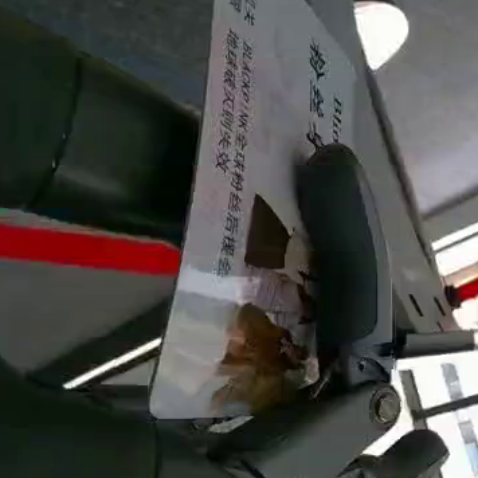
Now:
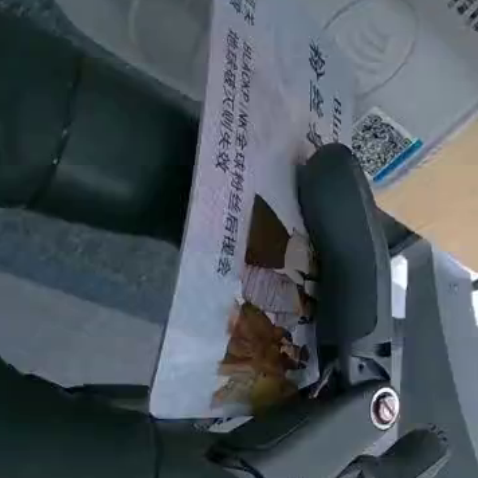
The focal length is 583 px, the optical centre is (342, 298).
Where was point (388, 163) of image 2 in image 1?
out of view
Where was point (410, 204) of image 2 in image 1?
out of view
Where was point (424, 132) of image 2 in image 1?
out of view
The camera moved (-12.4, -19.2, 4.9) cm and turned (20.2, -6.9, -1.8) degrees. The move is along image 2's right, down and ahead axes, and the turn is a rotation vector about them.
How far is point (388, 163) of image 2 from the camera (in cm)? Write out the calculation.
Same point in image 1: out of view, so can't triangulate
Depth ≈ 20.2 cm
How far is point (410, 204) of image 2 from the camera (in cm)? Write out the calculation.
Same point in image 1: out of view, so can't triangulate
Depth ≈ 26.5 cm
